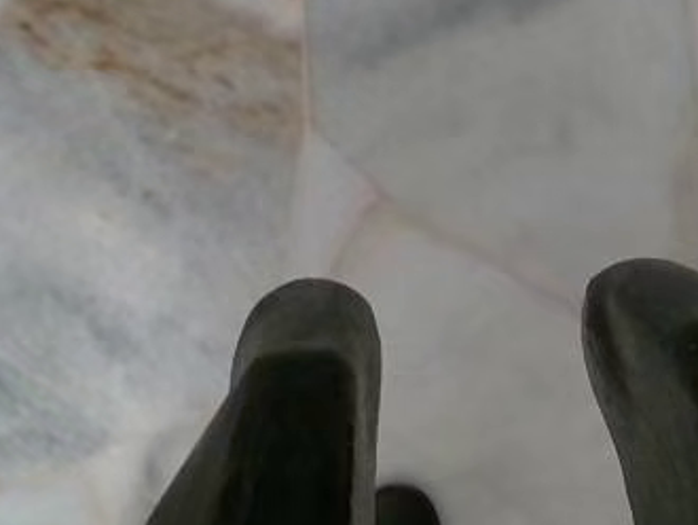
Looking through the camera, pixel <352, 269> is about 671 millimeters away.
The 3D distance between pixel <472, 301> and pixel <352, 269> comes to 98 millimeters.
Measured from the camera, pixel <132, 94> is 718 millimeters away.
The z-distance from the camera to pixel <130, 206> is 703 millimeters.
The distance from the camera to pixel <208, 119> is 706 millimeters.
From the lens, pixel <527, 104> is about 673 millimeters away.
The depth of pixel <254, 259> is 682 millimeters.
